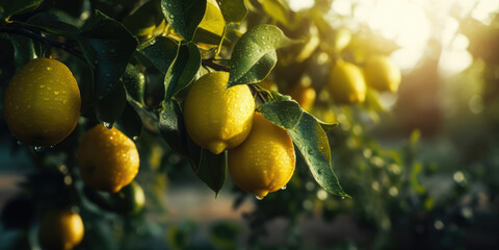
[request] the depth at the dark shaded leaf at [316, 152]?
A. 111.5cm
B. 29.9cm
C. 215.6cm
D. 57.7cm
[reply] D
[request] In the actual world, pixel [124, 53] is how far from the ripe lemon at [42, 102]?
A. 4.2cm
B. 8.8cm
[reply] B
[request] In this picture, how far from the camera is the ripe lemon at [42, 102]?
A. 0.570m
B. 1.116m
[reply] A
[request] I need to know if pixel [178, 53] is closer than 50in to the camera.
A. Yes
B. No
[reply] A
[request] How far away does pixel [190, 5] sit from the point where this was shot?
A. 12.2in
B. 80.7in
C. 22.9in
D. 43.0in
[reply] C
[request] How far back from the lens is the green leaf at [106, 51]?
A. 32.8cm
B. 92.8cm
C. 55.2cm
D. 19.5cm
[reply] C
